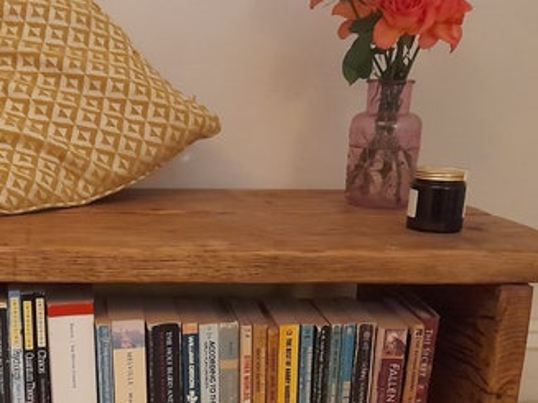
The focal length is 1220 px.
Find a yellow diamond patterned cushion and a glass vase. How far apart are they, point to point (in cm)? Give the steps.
Yellow diamond patterned cushion: pixel (4, 86), depth: about 158.2 cm
Glass vase: pixel (384, 147), depth: about 164.3 cm
Difference across the image: about 50.9 cm
Depth difference = 164.3 - 158.2 = 6.1 cm
Straight-line distance = sqrt(difference across the image^2 + depth difference^2) = sqrt(50.9^2 + 6.1^2) = 51.3 cm
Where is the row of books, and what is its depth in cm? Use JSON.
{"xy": [111, 384], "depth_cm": 145.3}
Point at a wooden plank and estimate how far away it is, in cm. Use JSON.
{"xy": [129, 245], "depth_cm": 137.3}
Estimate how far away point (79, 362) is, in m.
1.44
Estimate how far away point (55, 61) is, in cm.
160.0
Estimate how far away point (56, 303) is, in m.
1.43
